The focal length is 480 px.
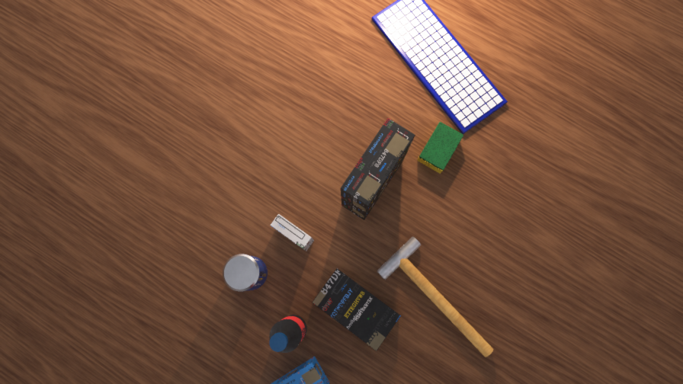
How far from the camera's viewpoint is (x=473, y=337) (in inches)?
40.17

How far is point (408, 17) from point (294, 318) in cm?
74.4

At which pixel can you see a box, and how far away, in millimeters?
[376,168], 892 millimeters

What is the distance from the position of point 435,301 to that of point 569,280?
30.2 centimetres

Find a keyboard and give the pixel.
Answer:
[440, 62]

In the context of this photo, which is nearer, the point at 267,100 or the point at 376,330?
the point at 376,330

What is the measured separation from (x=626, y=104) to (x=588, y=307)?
0.48m

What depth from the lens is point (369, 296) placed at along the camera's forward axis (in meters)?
1.02

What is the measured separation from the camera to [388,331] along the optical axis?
1010mm

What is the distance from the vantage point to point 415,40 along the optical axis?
1.15 metres

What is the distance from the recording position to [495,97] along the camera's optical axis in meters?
1.12

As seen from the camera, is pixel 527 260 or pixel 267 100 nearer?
pixel 527 260

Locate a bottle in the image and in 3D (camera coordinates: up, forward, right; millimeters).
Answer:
[287,334], at (-254, 865, -96)

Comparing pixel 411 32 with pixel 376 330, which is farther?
pixel 411 32

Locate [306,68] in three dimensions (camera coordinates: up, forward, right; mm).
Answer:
(296, 1159, -85)

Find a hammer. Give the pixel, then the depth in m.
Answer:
(432, 292), 1.038 m

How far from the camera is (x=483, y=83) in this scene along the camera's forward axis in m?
1.13

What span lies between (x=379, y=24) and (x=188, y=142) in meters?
0.53

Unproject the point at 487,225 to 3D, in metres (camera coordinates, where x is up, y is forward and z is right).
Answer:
(-0.074, 1.087, 0.327)

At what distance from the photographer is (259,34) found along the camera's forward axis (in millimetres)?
1176

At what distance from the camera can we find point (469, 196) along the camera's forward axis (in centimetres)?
109.9
